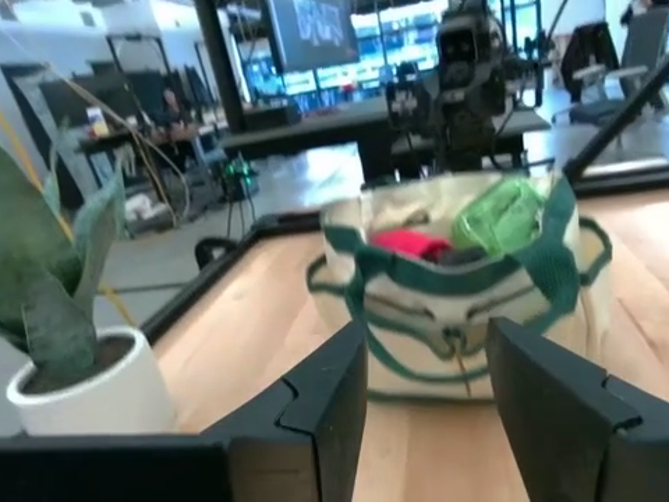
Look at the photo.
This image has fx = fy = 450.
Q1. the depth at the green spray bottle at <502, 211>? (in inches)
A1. I'd estimate 11.7 inches.

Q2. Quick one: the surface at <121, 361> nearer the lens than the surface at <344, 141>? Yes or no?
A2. Yes

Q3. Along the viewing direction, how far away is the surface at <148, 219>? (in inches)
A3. The surface at <148, 219> sits about 182.8 inches away.

